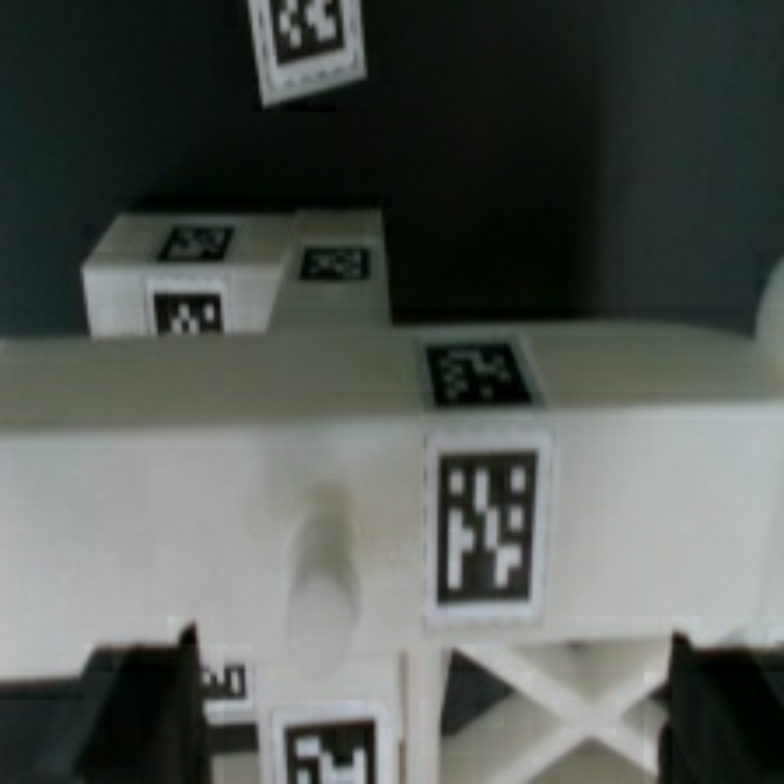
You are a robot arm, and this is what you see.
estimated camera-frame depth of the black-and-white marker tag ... 11 cm
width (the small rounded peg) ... 1 cm
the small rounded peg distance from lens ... 9 cm
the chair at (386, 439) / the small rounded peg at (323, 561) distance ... 2 cm
